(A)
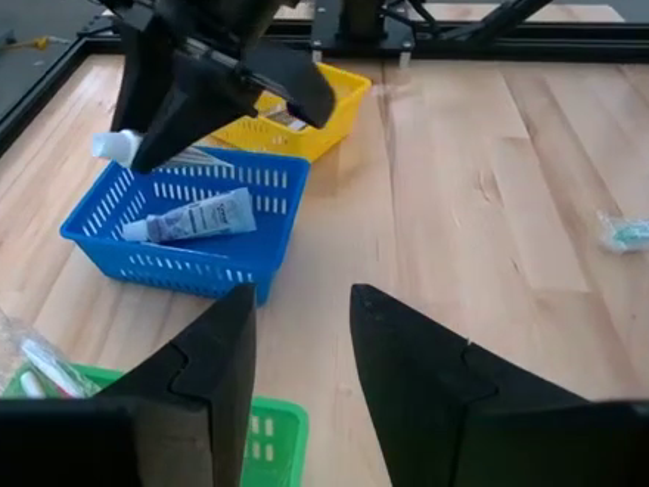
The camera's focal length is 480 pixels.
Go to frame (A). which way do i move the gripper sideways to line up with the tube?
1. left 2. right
1
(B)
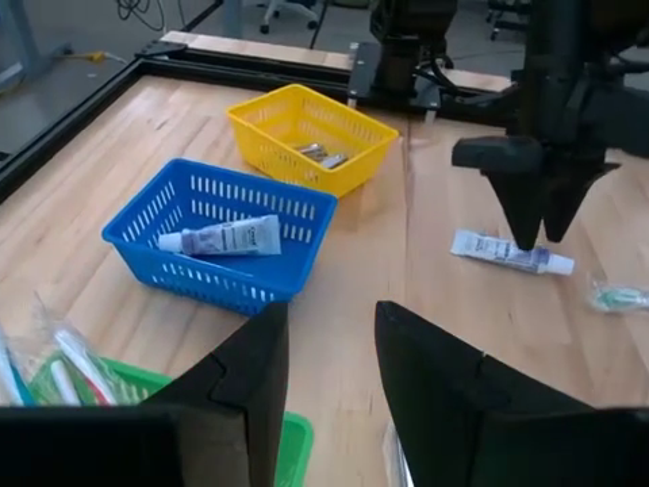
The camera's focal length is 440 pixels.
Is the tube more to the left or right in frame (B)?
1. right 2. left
1
